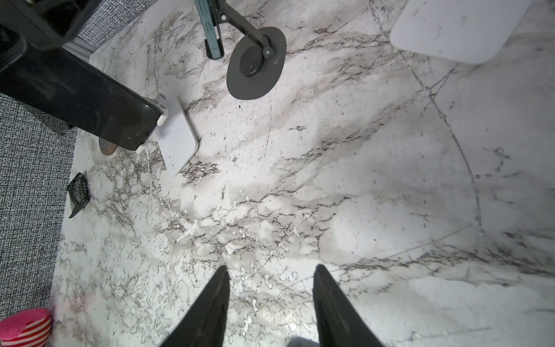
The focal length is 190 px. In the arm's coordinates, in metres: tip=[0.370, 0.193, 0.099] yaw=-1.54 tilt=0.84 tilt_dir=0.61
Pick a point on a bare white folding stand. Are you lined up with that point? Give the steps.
Bare white folding stand: at (459, 30)
Where the gripper would land if it went straight down: (319, 248)
Gap right in the image ≈ 0.108 m
Gap up in the image ≈ 0.140 m
Image right, in the arm's axes = (cos(yaw), sin(yaw)) = (cos(-1.54), sin(-1.54)) = (0.031, -1.000)
Image up, in the arm's axes = (-sin(yaw), cos(yaw)) = (1.000, 0.031)
Move = gap right × image right + gap up × image up = 0.108 × (0.031, -1.000) + 0.140 × (1.000, 0.031) = (0.143, -0.104) m
Target = tip + move = (0.370, 0.193) + (0.143, -0.104) = (0.513, 0.089) m
Length of the move = √(0.143² + (-0.104)²) = 0.177 m
Lined up (within 0.02 m)? 0.177 ≥ 0.02, so no
